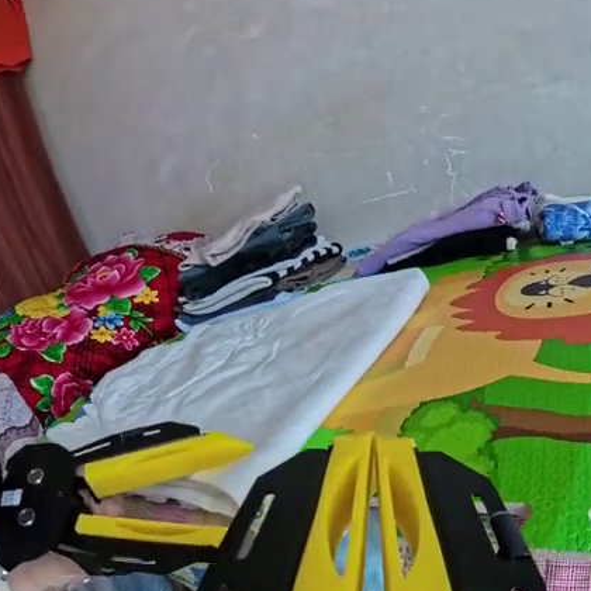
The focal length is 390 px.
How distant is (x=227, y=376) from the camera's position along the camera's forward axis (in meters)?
0.665

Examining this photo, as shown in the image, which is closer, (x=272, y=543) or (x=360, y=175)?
(x=272, y=543)

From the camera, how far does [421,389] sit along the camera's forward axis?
0.413 m

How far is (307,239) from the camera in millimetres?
1371

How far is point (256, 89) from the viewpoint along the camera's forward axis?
5.031ft

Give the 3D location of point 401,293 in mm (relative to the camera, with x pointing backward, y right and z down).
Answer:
(-665, 177, -8)

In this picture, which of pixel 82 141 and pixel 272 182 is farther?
pixel 82 141

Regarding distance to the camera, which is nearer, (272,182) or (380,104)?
(380,104)

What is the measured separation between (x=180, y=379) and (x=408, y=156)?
108.0cm

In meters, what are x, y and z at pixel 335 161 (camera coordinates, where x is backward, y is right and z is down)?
(-1.499, 0.133, -0.508)

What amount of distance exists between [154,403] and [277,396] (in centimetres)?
30.1

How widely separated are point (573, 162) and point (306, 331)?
1074 mm

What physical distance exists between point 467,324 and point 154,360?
2.339 ft

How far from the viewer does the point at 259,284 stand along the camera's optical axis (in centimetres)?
117.6

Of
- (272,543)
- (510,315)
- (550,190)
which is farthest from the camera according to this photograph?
(550,190)

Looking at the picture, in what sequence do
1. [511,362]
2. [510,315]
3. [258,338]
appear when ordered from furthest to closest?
[258,338], [510,315], [511,362]

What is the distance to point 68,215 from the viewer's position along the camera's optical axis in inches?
86.89

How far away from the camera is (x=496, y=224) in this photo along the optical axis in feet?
2.925

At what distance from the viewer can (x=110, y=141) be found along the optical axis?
6.391 ft

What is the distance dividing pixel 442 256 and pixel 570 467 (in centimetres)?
81.2

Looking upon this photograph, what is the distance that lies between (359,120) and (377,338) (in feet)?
3.618

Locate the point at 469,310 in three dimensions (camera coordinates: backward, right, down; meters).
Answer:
(-0.600, 0.274, 0.012)

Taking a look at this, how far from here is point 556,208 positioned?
84.5 centimetres
